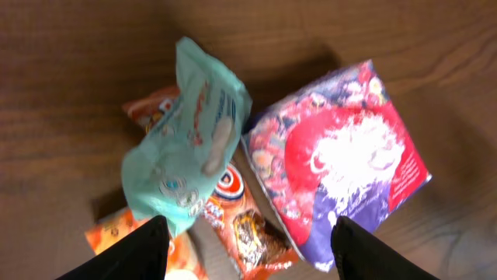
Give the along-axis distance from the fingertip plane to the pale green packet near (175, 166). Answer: 2 in.
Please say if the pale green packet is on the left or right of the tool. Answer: Left.
